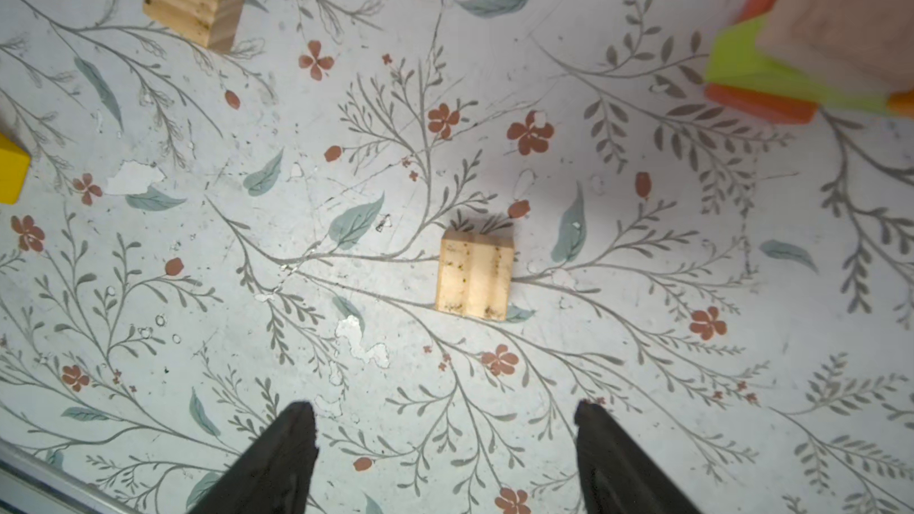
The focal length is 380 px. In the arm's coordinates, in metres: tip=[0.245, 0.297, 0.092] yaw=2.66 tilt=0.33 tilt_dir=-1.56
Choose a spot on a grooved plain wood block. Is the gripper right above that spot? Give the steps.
Grooved plain wood block: at (477, 255)
Spot straight below the gripper: (466, 313)
Gap right in the image ≈ 0.004 m
Gap up in the image ≈ 0.024 m
Image right, in the arm's axes = (cos(yaw), sin(yaw)) = (cos(2.66), sin(2.66)) = (-0.886, 0.463)
Image up, in the arm's axes = (-sin(yaw), cos(yaw)) = (-0.463, -0.886)
Move = gap right × image right + gap up × image up = 0.004 × (-0.886, 0.463) + 0.024 × (-0.463, -0.886) = (-0.015, -0.019) m
New position = tip + move = (0.245, 0.297) + (-0.015, -0.019) = (0.230, 0.278) m
Distance to move = √((-0.015)² + (-0.019)²) = 0.024 m
Lined up (within 0.02 m)? 0.024 ≥ 0.02, so no
